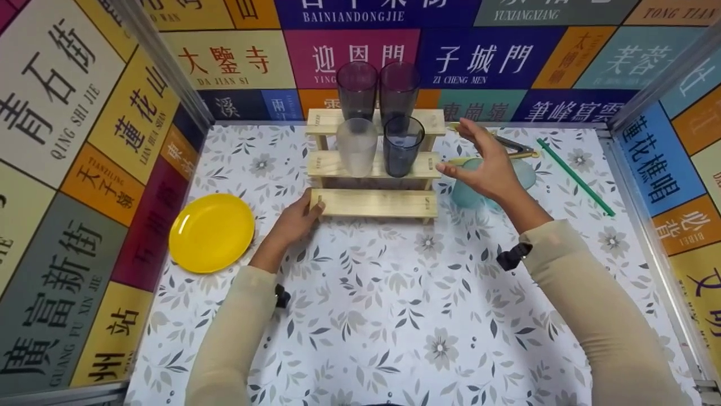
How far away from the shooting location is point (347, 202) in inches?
27.37

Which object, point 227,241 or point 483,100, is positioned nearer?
point 227,241

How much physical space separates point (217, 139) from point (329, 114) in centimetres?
40.7

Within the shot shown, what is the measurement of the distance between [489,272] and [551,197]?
27.1 cm

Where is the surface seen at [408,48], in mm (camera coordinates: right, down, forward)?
(128, -374, 697)

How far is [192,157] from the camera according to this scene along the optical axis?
0.88 metres

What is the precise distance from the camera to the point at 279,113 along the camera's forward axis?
899 mm

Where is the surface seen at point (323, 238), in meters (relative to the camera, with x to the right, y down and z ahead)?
(-0.073, 0.075, 0.718)

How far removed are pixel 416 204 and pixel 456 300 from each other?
0.748 ft

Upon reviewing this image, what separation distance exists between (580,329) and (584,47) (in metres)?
0.64

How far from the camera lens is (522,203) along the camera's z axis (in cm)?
48.0

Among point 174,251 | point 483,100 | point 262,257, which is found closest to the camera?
point 262,257

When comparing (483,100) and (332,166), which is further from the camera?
(483,100)

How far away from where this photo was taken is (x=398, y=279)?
67.1 centimetres

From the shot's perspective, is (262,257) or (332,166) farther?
(332,166)

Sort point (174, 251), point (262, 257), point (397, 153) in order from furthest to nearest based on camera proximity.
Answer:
point (174, 251), point (397, 153), point (262, 257)

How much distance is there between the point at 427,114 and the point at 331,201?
0.29 meters

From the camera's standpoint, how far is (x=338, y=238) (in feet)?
2.35

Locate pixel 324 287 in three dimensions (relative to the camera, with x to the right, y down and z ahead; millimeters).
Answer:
(-65, 178, 667)

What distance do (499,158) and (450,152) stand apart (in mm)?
324

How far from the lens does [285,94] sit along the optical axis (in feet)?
2.76

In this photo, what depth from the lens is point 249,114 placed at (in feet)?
2.99

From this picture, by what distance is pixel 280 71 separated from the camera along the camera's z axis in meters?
0.77
